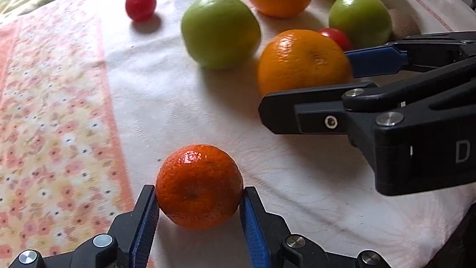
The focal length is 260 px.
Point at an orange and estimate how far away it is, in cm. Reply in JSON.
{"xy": [200, 182], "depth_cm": 10.2}
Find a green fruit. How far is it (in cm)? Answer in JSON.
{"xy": [221, 31], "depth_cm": 14.7}
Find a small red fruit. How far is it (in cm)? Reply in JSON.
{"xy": [142, 1], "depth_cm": 20.6}
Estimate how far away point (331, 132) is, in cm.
8.3
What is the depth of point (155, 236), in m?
0.121
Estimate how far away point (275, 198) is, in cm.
12.8
